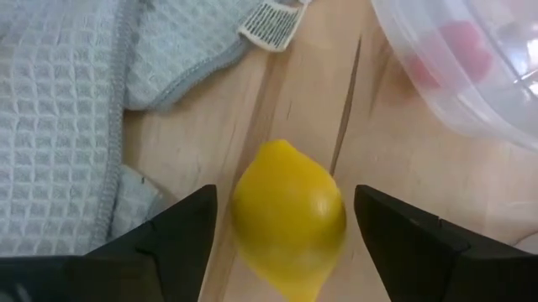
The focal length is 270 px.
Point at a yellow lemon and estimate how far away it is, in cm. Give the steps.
Pixel: (287, 220)
Opposite edges: (256, 273), (324, 167)
Apparent size = sqrt((324 - 256)^2 + (273 - 167)^2) = 126 px
True size ≈ 4.5 cm
Depth = focal length * true size / apparent size = 270 * 4.5 / 126 = 9.6 cm
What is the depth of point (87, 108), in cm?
10.9
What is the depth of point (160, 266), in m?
0.06
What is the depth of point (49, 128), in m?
0.10
